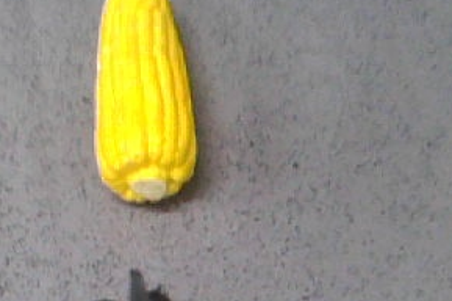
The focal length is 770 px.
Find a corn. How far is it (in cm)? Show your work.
Position in the image: (146, 134)
Edges: (96, 83), (188, 83)
Span in the image = 188 − 96 = 92 px
True span ≈ 4.9 cm
Distance = focal length × true span ÷ span in the image = 770 × 4.9 ÷ 92 = 41.0 cm
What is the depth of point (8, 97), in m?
0.458
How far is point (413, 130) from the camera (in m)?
0.428
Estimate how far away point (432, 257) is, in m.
0.371
